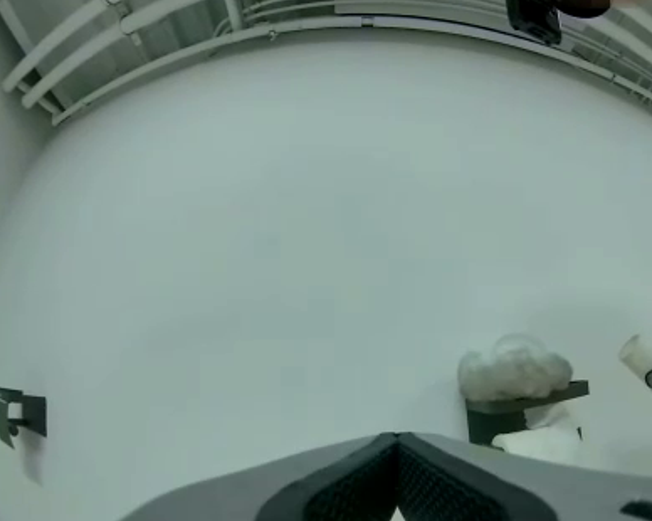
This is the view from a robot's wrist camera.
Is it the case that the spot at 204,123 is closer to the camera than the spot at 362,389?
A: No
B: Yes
A
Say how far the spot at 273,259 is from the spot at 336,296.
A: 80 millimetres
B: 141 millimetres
B
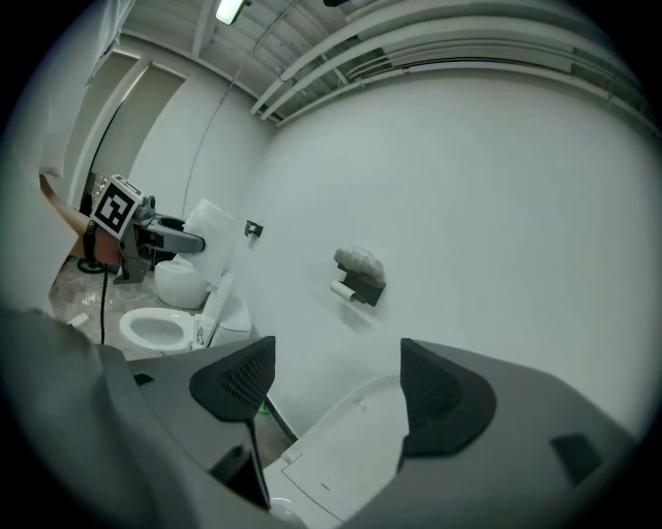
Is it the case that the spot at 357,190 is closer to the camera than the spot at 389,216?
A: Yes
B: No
B
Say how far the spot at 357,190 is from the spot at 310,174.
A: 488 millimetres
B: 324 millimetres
A
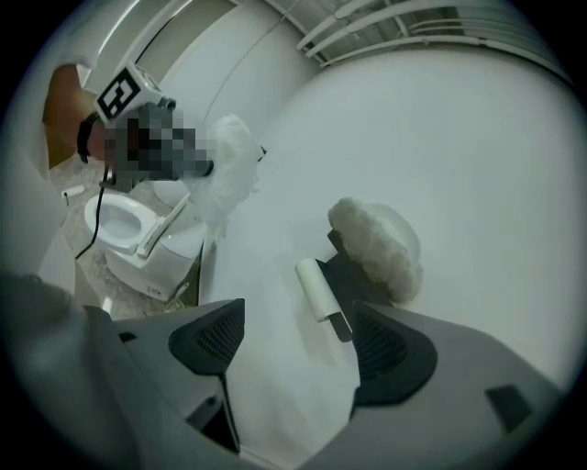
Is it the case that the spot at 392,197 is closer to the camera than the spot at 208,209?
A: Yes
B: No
B
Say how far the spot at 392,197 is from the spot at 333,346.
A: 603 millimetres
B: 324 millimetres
B
